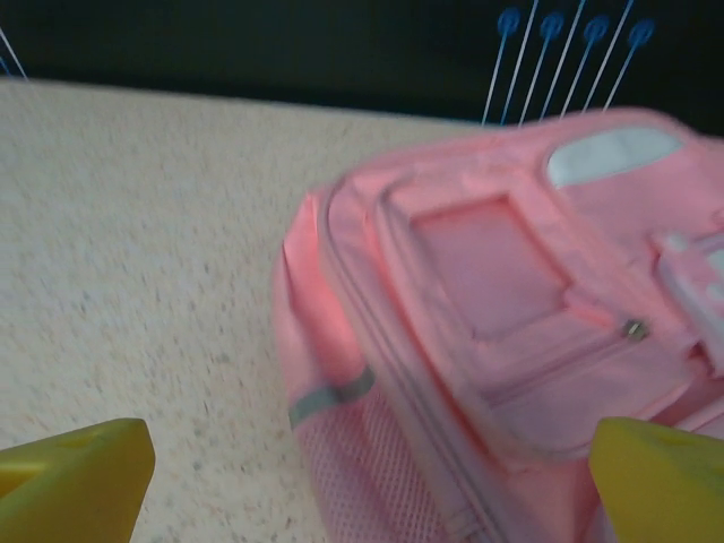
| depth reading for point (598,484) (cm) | 9.1 |
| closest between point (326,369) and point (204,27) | point (326,369) |
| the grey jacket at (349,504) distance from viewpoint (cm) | Not in the image. |
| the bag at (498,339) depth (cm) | 20.5 |
